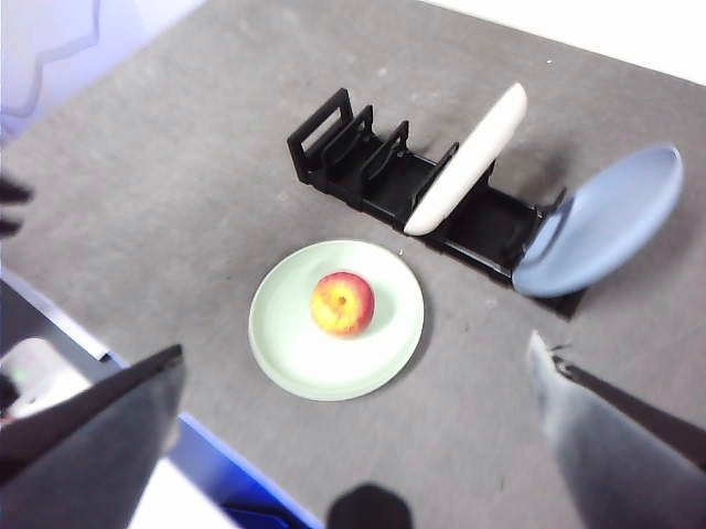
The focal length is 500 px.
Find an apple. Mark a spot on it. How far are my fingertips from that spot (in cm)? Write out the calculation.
Where the fingertips would meet: at (361, 358), depth ≈ 13.4 cm
Apple: at (343, 303), depth ≈ 52.8 cm
Forward = object depth - fingertip depth = 52.8 - 13.4 = 39.4 cm
Right of the fingertips ≈ -1.9 cm
Down from the fingertips ≈ 1.8 cm
Distance = √(forward² + right² + down²) = √(39.4² + (-1.9)² + 1.8²) = 39.5 cm
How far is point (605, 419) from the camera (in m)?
0.100
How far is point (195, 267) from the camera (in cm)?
63.8
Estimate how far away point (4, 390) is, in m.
0.570
